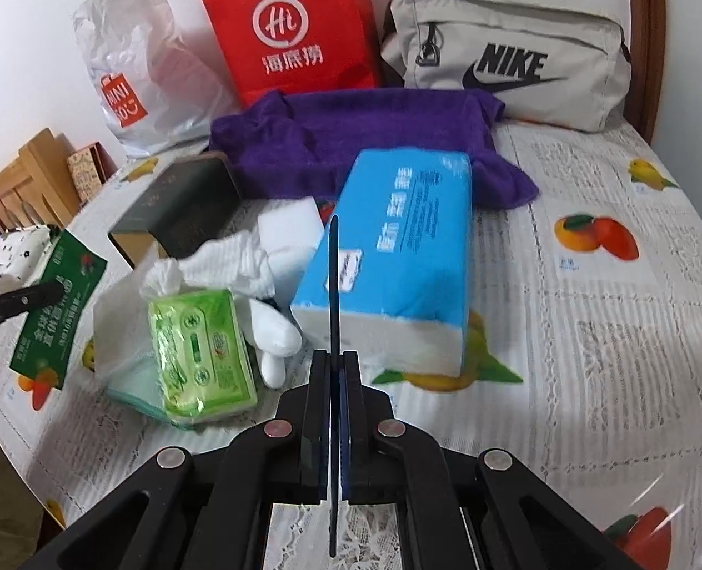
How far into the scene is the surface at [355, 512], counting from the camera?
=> Roughly 14.7 centimeters
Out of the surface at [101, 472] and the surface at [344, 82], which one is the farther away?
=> The surface at [344, 82]
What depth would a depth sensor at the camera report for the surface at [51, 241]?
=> Roughly 90.0 centimeters
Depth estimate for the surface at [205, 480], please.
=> Roughly 6.3 centimeters
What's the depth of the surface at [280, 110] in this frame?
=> Roughly 44.1 centimeters
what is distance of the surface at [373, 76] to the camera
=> Roughly 43.6 centimeters
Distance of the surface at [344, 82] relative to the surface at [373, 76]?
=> Roughly 4.5 centimeters
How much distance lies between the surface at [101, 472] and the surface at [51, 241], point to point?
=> Roughly 121.9 centimeters
